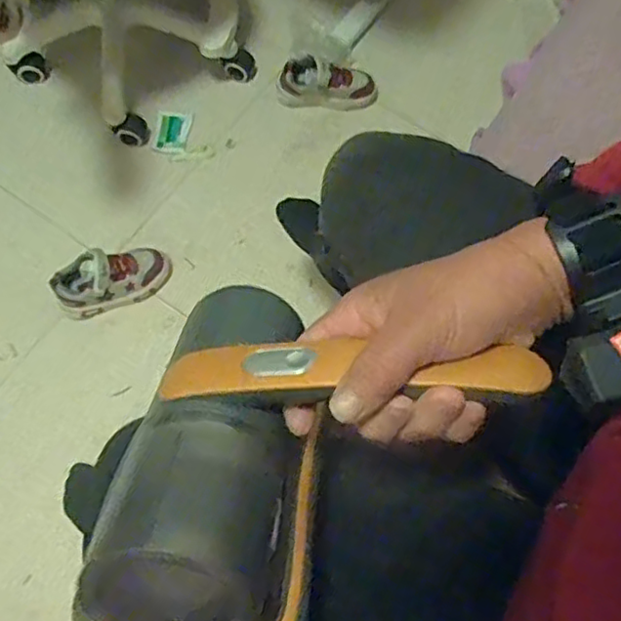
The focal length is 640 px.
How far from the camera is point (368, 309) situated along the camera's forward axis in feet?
0.951

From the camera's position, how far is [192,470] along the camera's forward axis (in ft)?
0.906

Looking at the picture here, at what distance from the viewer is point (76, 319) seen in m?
1.162

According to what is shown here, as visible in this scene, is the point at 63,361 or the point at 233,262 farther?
the point at 233,262

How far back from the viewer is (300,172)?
1.350 metres

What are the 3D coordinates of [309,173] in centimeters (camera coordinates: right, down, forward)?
(-0.3, -29.0, 135.2)

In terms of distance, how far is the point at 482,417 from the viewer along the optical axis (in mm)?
269

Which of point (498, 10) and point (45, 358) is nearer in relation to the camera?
point (45, 358)

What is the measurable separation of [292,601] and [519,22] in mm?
1694

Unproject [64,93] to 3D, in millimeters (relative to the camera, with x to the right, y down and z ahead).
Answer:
(-529, -468, 1381)

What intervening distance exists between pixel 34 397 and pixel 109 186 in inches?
17.34

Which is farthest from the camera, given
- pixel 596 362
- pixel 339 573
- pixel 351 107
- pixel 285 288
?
pixel 351 107

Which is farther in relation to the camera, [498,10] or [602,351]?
[498,10]

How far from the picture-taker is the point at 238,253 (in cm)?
127.2

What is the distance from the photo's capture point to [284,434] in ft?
0.956

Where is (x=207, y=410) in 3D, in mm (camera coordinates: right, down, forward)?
(-46, 44, 283)

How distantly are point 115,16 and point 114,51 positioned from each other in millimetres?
72

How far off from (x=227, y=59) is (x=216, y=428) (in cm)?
123.7

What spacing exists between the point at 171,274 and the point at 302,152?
1.285 feet

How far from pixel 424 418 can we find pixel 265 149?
3.773ft

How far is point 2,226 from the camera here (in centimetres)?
126.6

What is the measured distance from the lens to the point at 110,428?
3.679ft

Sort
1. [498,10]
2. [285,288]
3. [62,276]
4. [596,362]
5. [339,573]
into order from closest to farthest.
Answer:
[596,362] → [339,573] → [62,276] → [285,288] → [498,10]
